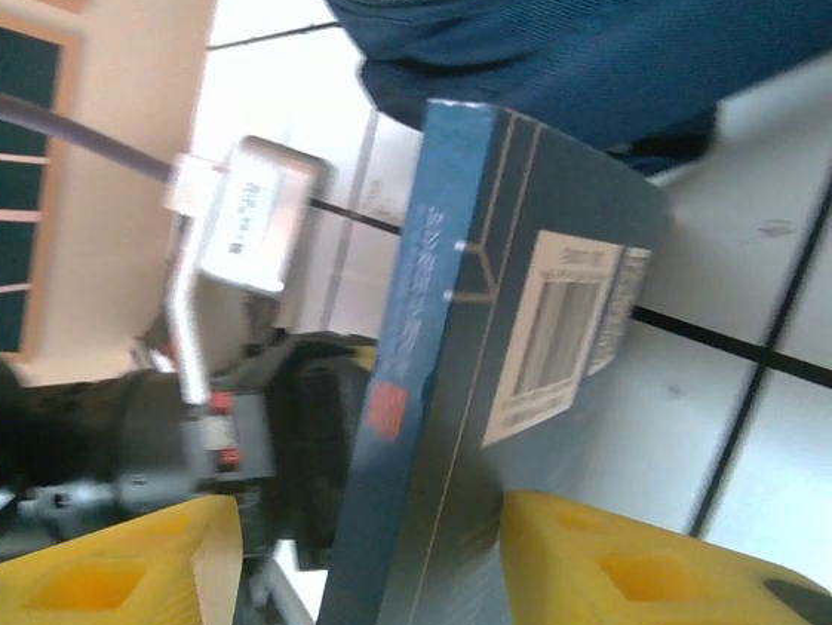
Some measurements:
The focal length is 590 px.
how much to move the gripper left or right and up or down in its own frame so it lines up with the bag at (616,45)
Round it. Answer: right 6cm, then up 7cm
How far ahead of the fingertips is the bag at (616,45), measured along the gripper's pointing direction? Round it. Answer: 8cm
